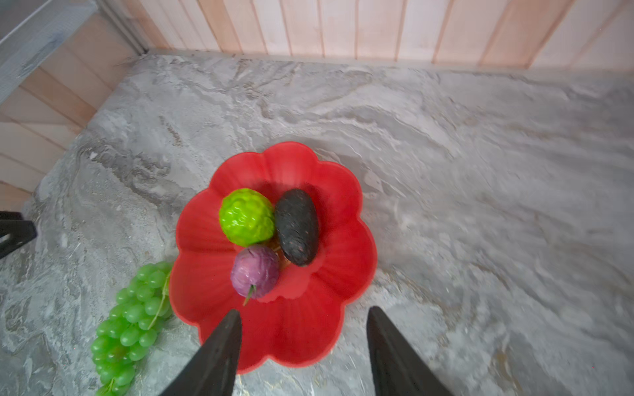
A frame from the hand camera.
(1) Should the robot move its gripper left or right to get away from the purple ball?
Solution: right
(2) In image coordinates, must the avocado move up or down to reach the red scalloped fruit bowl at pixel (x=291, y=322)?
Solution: down
